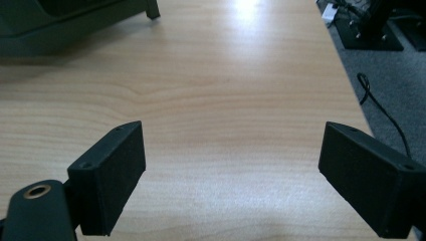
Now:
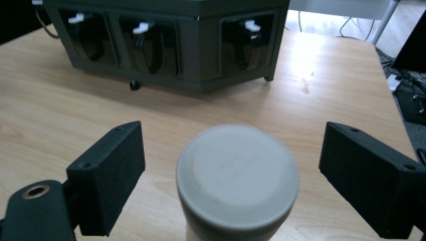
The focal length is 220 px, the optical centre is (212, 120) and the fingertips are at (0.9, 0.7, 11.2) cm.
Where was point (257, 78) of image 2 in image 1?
[133, 16]
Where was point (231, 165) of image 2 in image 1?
out of view
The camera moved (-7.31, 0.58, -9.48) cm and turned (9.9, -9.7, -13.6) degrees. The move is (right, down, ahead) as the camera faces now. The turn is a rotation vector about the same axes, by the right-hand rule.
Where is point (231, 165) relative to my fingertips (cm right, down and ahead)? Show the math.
Same point in image 1: out of view, so can't triangulate
Depth by eye ≈ 9.1 cm
Right of the camera = (x - centre x) · depth / focal length = (231 - 212) · 9.1 / 220 = 0.8 cm
Down from the camera = (y - centre y) · depth / focal length = (165 - 120) · 9.1 / 220 = 1.9 cm
From the fingertips = (right, down, depth) - fingertips = (0.8, 1.9, 9.1) - (0.9, 0.7, 11.2) = (-0.1, 1.2, -2.1) cm
Between the fingers? yes
